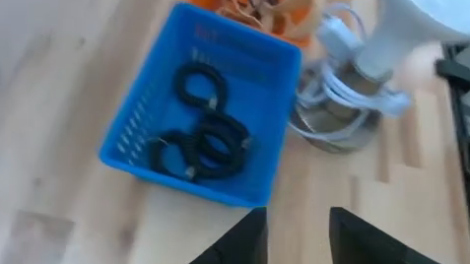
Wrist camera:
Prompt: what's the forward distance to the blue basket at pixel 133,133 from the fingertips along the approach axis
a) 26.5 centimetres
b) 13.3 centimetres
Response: b)

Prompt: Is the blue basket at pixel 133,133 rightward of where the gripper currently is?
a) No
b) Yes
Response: a)

